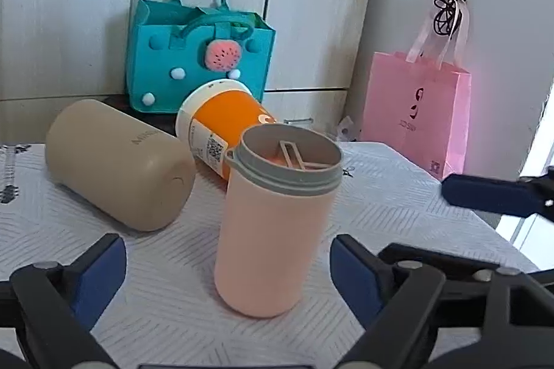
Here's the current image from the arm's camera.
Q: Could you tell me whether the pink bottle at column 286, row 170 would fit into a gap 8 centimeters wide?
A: yep
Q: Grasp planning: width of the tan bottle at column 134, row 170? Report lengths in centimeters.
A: Around 7.1 centimeters, I'd say.
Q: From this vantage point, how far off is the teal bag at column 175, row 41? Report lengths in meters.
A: Close to 0.869 meters.
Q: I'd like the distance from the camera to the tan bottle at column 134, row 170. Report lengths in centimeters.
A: 30.9 centimeters.
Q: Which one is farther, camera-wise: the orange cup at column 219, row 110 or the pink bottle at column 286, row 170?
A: The farther one is the orange cup.
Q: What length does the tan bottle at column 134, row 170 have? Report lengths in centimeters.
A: I'd guess 12.1 centimeters.
